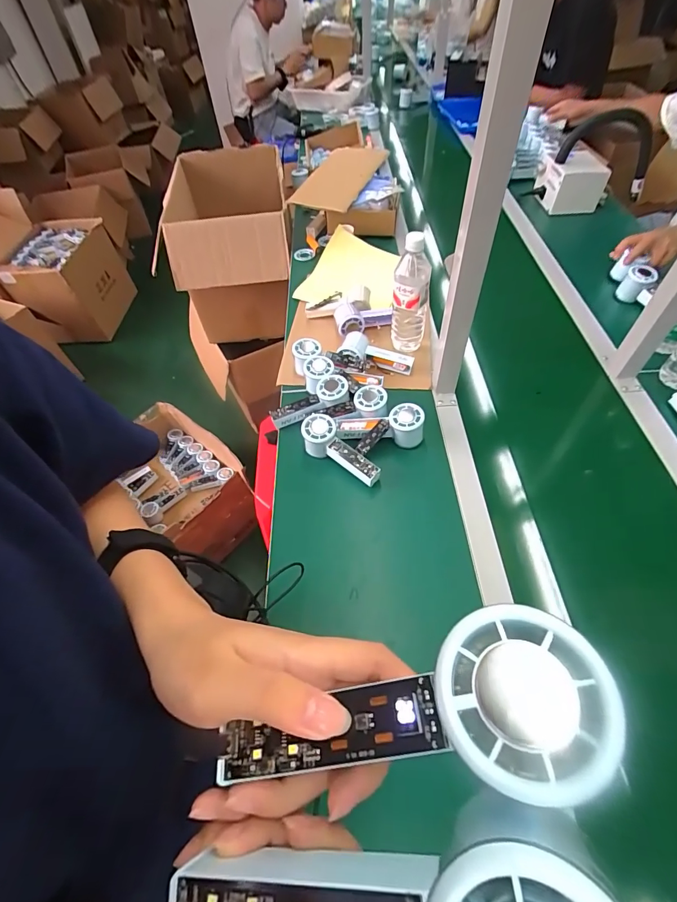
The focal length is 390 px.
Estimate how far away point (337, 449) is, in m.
0.635
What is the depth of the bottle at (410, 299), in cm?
73.7
